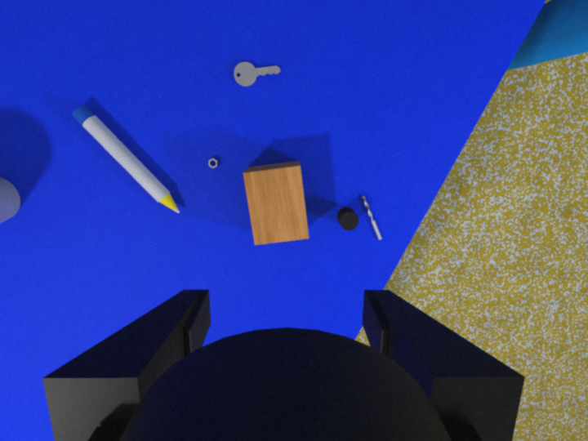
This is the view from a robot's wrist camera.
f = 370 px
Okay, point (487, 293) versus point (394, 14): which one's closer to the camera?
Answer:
The nearer one is point (394, 14).
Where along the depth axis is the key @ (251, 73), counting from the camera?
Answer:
About 15.1 inches.
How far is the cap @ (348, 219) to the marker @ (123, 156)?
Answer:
About 9.8 inches.
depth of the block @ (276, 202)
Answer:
14.9 inches or so.
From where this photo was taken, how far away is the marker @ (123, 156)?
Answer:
Roughly 15.4 inches from the viewpoint.
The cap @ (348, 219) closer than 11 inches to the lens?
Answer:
no
